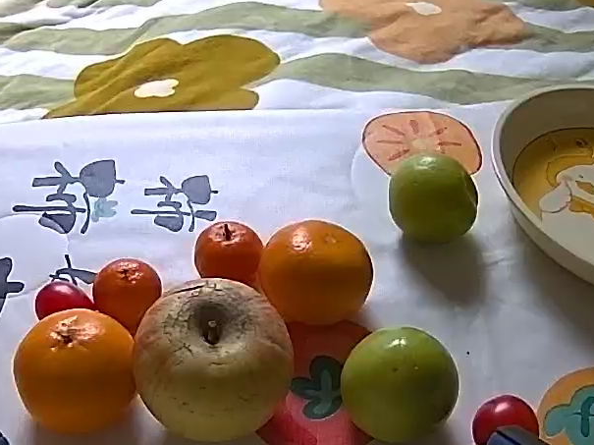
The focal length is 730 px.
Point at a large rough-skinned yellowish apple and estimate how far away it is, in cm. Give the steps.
Pixel: (214, 358)
Edge pixels: (212, 279), (212, 440)
Size in the image = 440 - 279 = 161 px
Actual size ~ 7.1 cm
Depth = focal length * actual size / size in the image = 730 * 7.1 / 161 = 32.2 cm
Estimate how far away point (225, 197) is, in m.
0.461
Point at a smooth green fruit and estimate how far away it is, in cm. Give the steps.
Pixel: (400, 375)
Edge pixels: (358, 424), (439, 343)
Size in the image = sqrt((439 - 358)**2 + (424 - 343)**2) = 115 px
Actual size ~ 5.2 cm
Depth = focal length * actual size / size in the image = 730 * 5.2 / 115 = 33.0 cm
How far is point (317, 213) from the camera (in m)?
0.450
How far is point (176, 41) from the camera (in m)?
0.928
